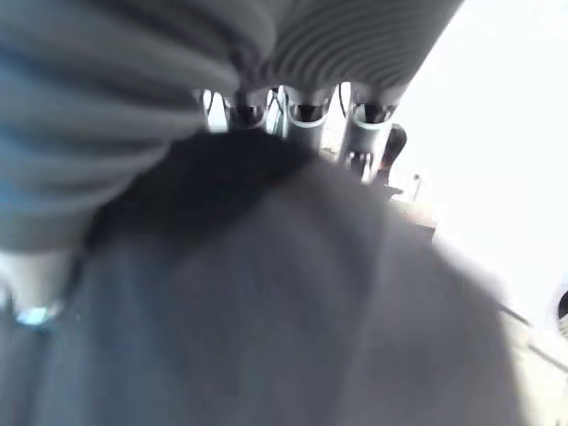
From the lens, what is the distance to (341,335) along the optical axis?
75mm

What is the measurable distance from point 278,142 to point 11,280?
81mm

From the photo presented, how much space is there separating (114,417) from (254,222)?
54 mm

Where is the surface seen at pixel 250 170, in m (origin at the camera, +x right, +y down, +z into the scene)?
(-0.010, -0.013, 0.094)

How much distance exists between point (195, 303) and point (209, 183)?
0.034m

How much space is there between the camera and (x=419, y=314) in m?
0.083

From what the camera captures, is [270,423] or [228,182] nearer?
[270,423]

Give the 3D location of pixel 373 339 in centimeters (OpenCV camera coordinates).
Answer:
(2.1, 3.0, 7.7)

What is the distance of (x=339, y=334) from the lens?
0.075m

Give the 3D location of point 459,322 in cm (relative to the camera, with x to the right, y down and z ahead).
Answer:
(4.5, 2.8, 8.5)

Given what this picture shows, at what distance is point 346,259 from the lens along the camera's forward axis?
85 millimetres

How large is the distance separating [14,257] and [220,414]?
57 millimetres

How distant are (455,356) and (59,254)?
0.322 feet

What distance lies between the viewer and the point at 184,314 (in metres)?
0.072

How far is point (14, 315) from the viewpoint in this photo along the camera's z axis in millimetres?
78

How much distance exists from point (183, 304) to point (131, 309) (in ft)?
0.039

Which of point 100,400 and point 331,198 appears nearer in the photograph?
point 100,400

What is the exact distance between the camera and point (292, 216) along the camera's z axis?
88 mm

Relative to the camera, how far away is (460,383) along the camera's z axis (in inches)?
3.01

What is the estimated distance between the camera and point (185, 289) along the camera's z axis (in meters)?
0.075

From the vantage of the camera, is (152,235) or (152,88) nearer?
(152,88)
